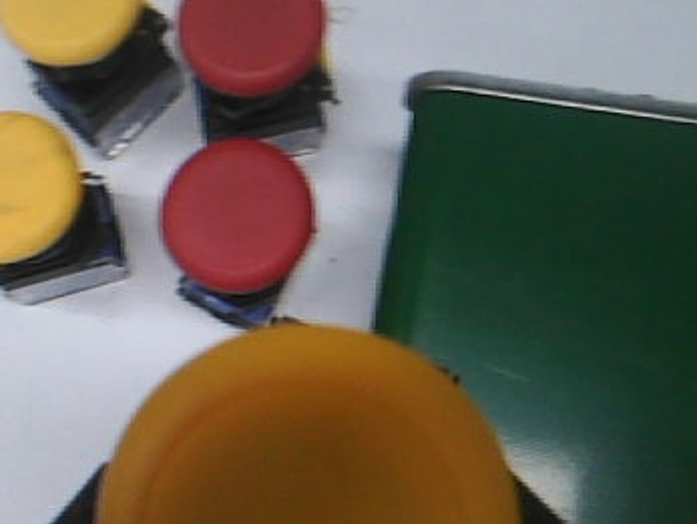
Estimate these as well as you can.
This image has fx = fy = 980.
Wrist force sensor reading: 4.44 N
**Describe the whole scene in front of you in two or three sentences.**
Several round-topped red and yellow pieces with dark bases stand on a white surface at the left. A dark green panel or tray with a grey edge fills much of the right side. A large, blurry orange rounded object is close to the camera at the bottom.

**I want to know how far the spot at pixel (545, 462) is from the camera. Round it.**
23 cm

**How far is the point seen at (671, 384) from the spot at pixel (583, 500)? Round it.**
3 cm

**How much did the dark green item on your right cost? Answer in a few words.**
I can't tell from a photo.

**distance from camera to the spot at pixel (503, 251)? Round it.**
24 cm

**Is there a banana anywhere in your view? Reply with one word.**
No

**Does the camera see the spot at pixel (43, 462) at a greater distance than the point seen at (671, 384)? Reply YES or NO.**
YES

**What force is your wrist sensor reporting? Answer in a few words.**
4.44 N

